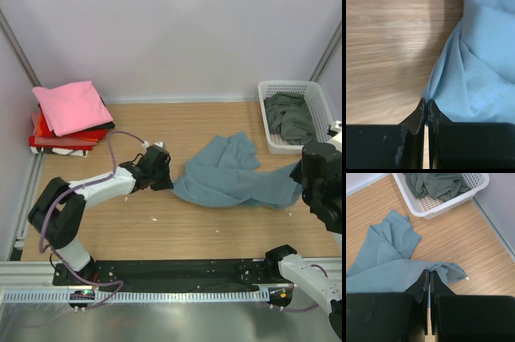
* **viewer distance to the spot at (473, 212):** 0.505 m.
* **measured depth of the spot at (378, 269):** 0.458 m.
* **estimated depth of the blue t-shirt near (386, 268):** 0.458 m.
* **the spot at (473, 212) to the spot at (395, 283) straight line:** 0.375 m.
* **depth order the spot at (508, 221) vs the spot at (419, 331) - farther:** The spot at (508, 221).
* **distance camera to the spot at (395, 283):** 0.451 m.
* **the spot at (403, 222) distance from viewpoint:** 0.526 m.
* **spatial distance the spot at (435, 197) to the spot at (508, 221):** 0.268 m.
